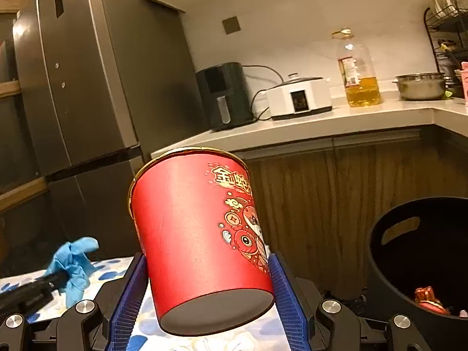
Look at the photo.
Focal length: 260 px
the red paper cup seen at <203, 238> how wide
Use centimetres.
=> 5.6cm.
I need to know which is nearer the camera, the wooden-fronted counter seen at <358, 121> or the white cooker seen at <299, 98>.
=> The wooden-fronted counter.
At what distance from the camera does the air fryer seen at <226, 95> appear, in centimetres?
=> 106.2cm.
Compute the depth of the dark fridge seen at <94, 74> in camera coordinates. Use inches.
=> 30.5in.
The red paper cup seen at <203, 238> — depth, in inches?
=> 4.1in.
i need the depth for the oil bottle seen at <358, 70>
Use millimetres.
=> 807mm.
